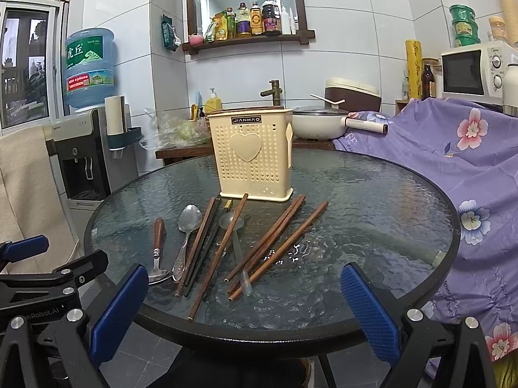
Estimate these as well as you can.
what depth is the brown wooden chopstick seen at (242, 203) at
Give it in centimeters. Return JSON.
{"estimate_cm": 37.1}

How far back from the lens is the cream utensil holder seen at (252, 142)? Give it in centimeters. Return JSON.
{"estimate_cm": 38.9}

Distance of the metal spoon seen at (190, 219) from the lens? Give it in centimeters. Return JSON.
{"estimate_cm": 34.9}

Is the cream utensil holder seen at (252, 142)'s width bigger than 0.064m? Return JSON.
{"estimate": true}

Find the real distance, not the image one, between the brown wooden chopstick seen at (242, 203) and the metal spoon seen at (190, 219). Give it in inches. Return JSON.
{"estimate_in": 3.3}

